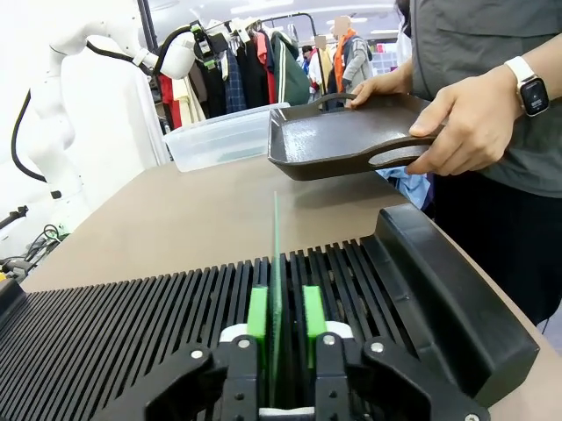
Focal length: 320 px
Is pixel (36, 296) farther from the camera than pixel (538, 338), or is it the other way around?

pixel (36, 296)

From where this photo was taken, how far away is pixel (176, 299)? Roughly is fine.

25 centimetres

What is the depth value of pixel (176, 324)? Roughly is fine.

21 centimetres

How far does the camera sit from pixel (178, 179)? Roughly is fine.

74 centimetres

